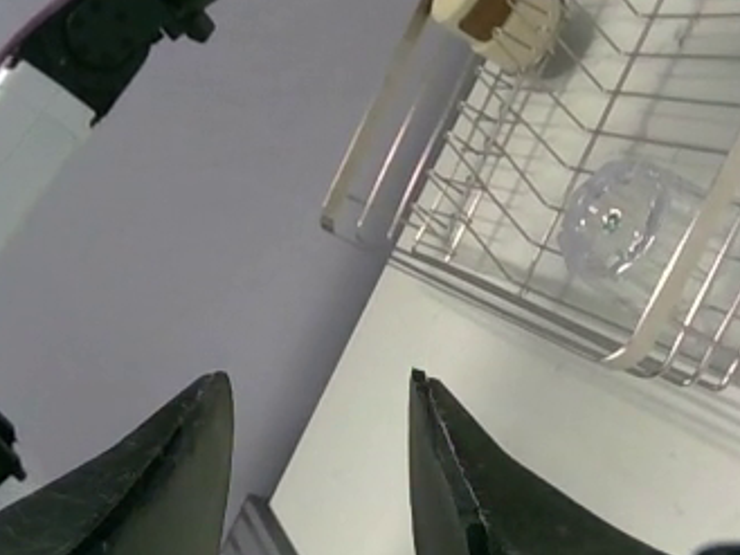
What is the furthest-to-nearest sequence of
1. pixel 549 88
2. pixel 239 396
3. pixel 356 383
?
pixel 239 396
pixel 356 383
pixel 549 88

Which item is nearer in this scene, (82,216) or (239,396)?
(82,216)

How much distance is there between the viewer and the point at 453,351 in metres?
0.722

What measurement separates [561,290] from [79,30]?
0.365 m

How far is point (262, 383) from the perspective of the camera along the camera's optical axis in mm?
893

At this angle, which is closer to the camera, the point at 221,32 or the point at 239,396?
the point at 221,32

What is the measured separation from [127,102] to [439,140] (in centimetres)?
29.6

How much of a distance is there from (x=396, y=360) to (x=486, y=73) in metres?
0.285

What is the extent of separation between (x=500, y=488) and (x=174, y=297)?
30.25 inches

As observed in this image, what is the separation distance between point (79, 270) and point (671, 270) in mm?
556

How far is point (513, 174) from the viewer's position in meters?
0.739

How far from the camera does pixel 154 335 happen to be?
839mm

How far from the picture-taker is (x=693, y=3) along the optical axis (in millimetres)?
633

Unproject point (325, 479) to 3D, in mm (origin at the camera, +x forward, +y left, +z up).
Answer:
(817, 42, -188)

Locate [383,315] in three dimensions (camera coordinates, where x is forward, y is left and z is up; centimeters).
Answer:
(83.7, -1.2, -3.6)

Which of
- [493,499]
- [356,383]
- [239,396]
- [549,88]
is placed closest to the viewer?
[493,499]

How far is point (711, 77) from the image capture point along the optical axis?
590 millimetres

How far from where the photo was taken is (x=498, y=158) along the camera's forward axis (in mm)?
769

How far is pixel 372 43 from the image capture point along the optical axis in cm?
84.6

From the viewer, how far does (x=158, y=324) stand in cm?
83.7

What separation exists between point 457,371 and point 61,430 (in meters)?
0.388

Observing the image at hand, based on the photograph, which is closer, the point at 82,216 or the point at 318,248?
the point at 82,216

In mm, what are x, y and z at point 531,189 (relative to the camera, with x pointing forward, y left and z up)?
(674, -122, 66)
